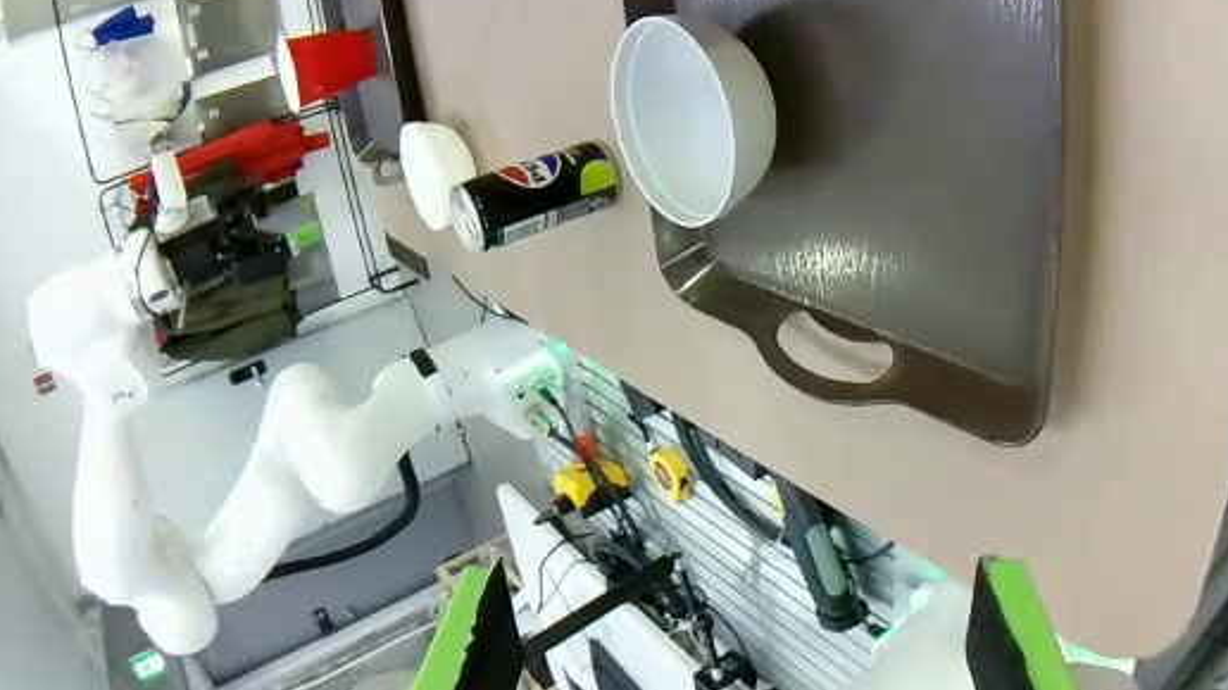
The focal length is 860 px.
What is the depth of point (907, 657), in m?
0.622
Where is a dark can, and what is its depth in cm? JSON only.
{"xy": [536, 196], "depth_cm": 57.9}
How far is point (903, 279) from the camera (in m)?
0.424
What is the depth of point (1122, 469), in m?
0.359
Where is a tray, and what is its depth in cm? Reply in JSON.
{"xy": [896, 13], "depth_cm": 36.3}
